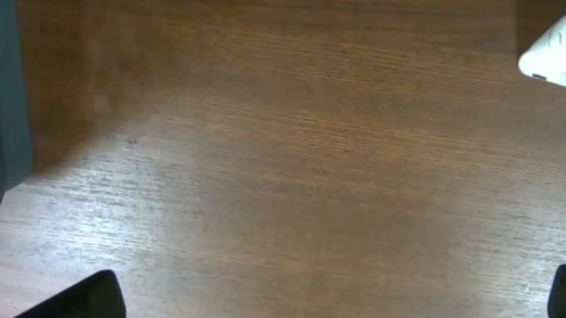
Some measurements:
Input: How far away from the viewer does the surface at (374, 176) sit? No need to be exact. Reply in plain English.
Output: The surface at (374, 176) appears at a camera distance of 280 mm.
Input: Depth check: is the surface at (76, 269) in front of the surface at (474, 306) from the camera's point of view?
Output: No
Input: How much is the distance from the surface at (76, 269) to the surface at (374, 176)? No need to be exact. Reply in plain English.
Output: Taking depth into account, the surface at (76, 269) and the surface at (374, 176) are 245 mm apart.
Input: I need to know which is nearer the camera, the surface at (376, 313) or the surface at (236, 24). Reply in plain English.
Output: Of the two, the surface at (376, 313) and the surface at (236, 24), the one nearest the camera is the surface at (236, 24).
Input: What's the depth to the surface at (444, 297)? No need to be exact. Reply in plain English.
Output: The distance between the lens and the surface at (444, 297) is 300 mm.
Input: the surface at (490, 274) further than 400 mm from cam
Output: No
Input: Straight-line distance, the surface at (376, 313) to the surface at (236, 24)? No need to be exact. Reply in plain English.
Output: The distance separating the surface at (376, 313) and the surface at (236, 24) is roughly 224 mm.
